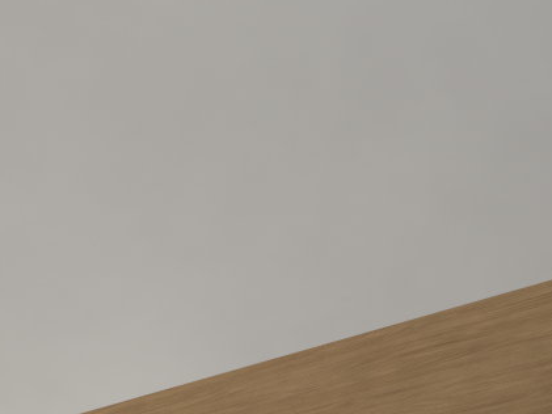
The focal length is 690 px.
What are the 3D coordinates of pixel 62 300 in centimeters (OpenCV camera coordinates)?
(-9.8, 4.3, 30.9)

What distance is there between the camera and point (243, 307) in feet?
1.034

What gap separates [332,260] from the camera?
0.305 metres

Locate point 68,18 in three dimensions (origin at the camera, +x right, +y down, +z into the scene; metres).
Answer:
(-0.076, -0.069, 0.249)

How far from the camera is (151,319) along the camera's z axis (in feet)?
1.038

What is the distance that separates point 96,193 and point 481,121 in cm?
15.6

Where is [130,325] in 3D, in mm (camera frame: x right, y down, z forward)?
(-68, 56, 318)

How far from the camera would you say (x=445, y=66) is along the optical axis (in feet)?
0.872

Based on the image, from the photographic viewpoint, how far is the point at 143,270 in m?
0.303

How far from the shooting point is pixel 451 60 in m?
0.265

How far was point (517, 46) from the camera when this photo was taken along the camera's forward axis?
10.38 inches

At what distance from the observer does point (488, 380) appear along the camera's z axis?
4.505 feet

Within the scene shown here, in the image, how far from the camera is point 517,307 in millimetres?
1290
